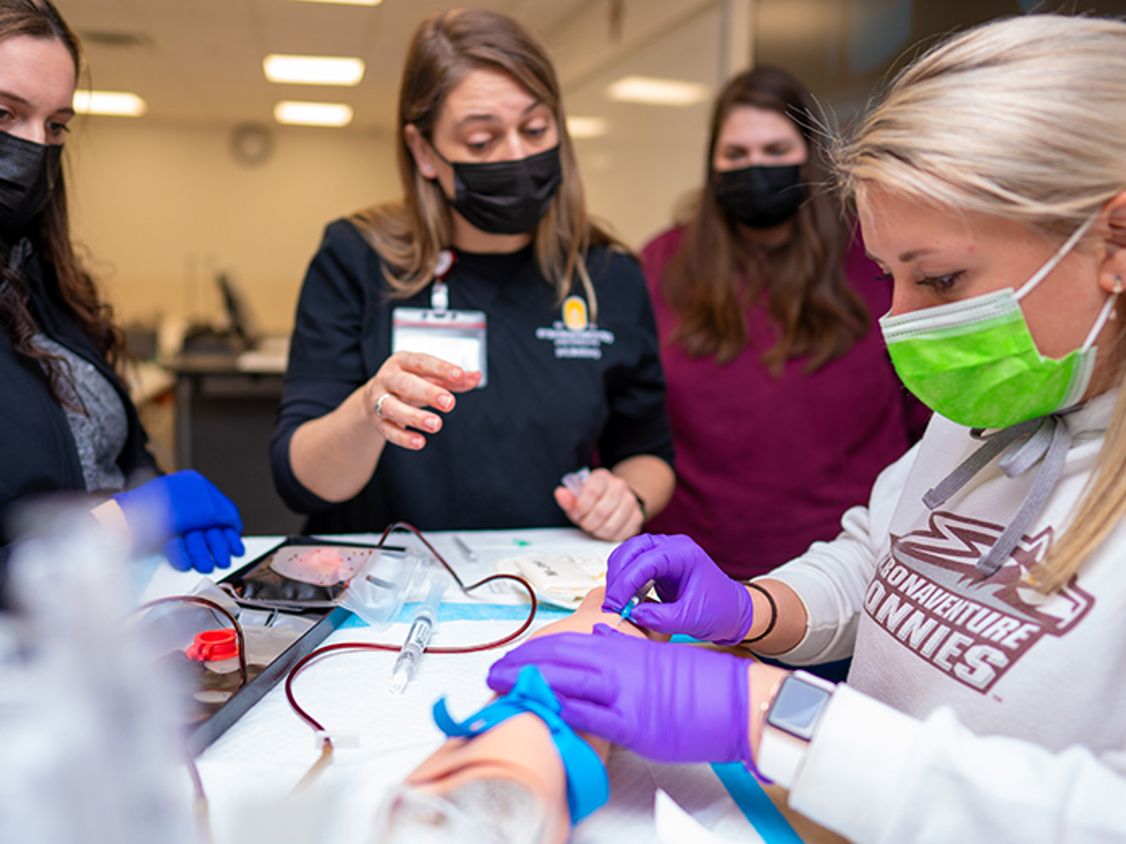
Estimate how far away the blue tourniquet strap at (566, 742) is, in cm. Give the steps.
Edge pixels: (435, 702), (606, 801)
True size ~ 16.2 cm
Size in pixels = sqrt((606 - 435)**2 + (801 - 702)**2) = 198 px
Focal length ~ 810 px
Distance from the camera = focal length * true size / size in pixels = 810 * 16.2 / 198 = 66.3 cm
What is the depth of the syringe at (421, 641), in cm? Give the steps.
Edge pixels: (445, 574), (393, 693)
True size ~ 15.2 cm
Size in pixels = sqrt((445 - 393)**2 + (693 - 574)**2) = 130 px
Distance from the camera = focal length * true size / size in pixels = 810 * 15.2 / 130 = 94.7 cm
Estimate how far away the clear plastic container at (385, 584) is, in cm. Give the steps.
Edge pixels: (417, 555), (371, 626)
True size ~ 10.9 cm
Size in pixels = sqrt((417 - 371)**2 + (626 - 555)**2) = 85 px
Distance from the camera = focal length * true size / size in pixels = 810 * 10.9 / 85 = 103.9 cm
